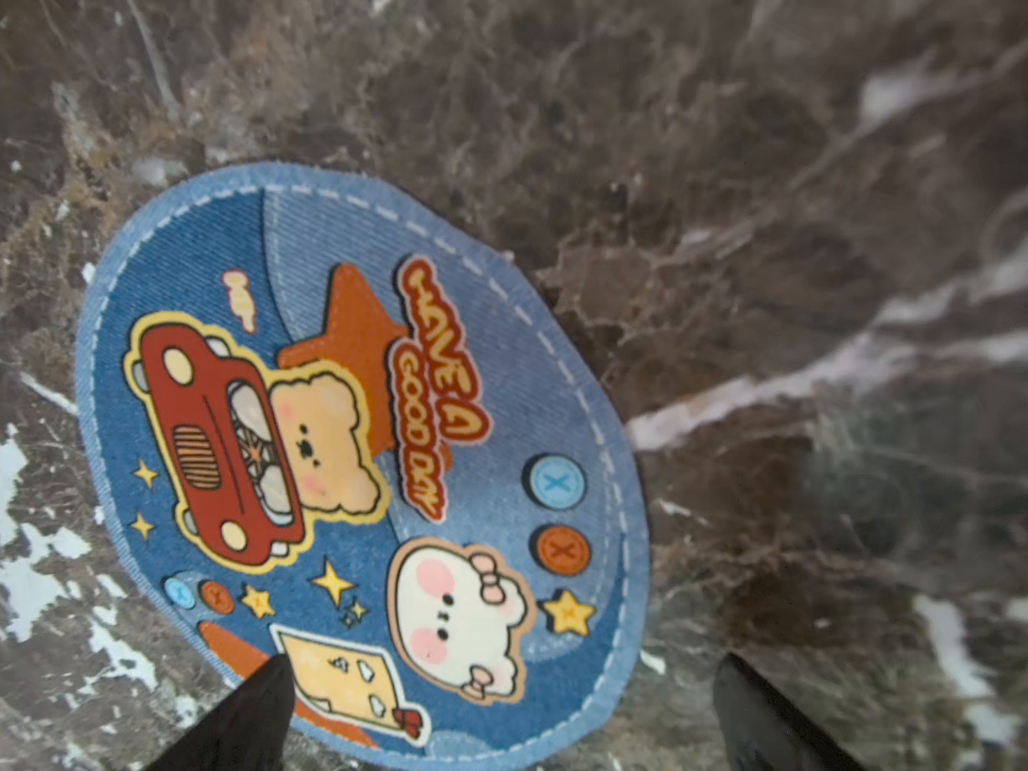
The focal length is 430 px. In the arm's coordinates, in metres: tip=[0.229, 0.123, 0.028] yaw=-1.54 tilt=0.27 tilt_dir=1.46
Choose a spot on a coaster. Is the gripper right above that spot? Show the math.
Coaster: at (365, 477)
Going straight down, the gripper lands at: (538, 570)
Offset right in the picture ≈ -0.049 m
Offset up in the picture ≈ 0.016 m
Picture right, in the arm's axes = (cos(yaw), sin(yaw)) = (cos(-1.54), sin(-1.54)) = (0.031, -1.000)
Picture up, in the arm's axes = (-sin(yaw), cos(yaw)) = (1.000, 0.031)
Move = offset right * picture right + offset up * picture up = -0.049 * (0.031, -1.000) + 0.016 * (1.000, 0.031) = (0.014, 0.049) m
Target = tip + move = (0.229, 0.123) + (0.014, 0.049) = (0.243, 0.172) m
Length of the move = sqrt(0.014^2 + 0.049^2) = 0.051 m
Lined up (within 0.02 m)? 0.051 >= 0.02, so no
